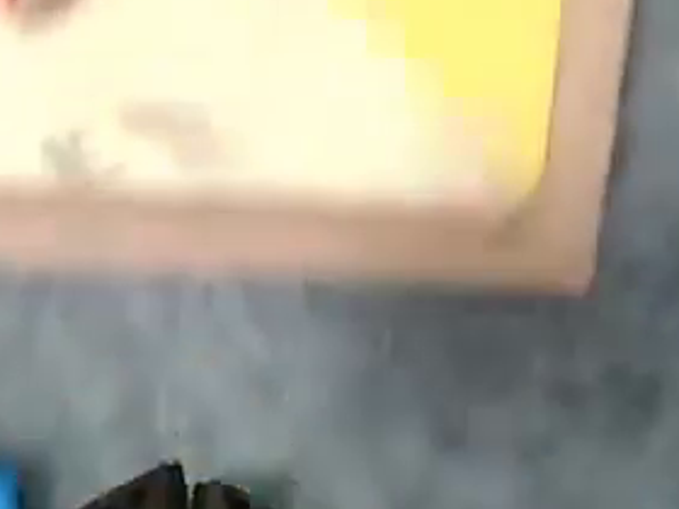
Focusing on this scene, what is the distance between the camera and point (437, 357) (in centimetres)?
17.7

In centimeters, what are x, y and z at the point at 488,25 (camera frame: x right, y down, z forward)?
(2.1, -3.2, 15.7)

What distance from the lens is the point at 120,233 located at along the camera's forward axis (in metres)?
0.159

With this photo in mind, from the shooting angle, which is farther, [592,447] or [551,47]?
[592,447]

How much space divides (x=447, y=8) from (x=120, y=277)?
63mm

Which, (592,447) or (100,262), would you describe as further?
(592,447)

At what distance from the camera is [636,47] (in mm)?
169

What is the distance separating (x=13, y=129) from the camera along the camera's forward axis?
0.160 m

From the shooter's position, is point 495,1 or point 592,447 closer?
point 495,1

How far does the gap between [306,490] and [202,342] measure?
0.101 feet

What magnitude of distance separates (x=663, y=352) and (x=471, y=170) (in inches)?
1.85

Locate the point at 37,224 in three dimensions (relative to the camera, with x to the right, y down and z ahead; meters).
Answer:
(-0.044, -0.004, 0.157)

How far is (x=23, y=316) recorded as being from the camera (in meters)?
0.168

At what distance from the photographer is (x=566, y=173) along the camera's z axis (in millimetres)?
163

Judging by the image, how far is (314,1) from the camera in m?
0.161

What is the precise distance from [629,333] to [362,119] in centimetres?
5.7

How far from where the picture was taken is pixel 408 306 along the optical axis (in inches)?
6.86

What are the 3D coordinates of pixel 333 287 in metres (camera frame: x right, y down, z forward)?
(-0.001, 0.005, 0.172)

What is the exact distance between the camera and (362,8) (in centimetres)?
16.0

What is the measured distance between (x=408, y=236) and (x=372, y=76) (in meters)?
0.024
